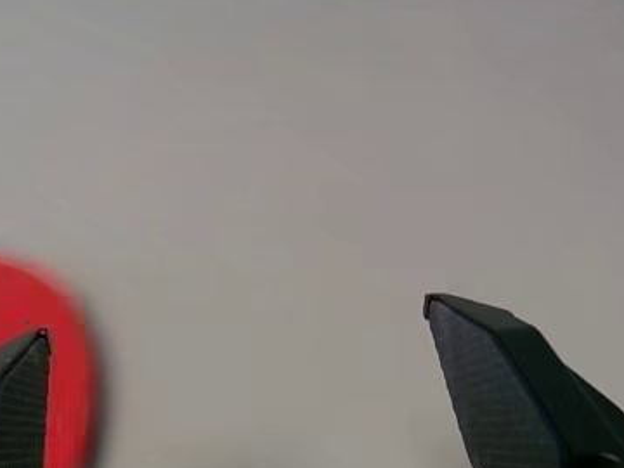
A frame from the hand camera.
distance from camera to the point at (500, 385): 10.2cm
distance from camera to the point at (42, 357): 11.4cm
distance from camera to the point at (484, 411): 10.9cm
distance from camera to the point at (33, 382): 10.8cm
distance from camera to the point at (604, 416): 9.0cm
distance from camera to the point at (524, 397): 9.4cm
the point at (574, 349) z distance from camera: 24.8cm
